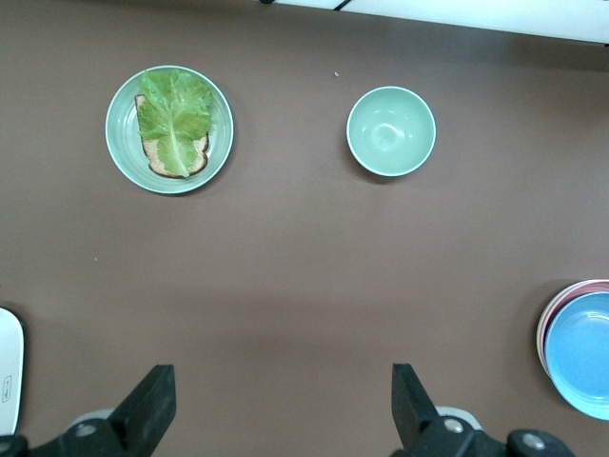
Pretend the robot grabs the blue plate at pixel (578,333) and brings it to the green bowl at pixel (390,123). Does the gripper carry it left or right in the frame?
left
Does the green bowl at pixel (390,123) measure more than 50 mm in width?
yes
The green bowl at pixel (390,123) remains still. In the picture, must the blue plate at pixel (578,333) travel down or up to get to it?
up
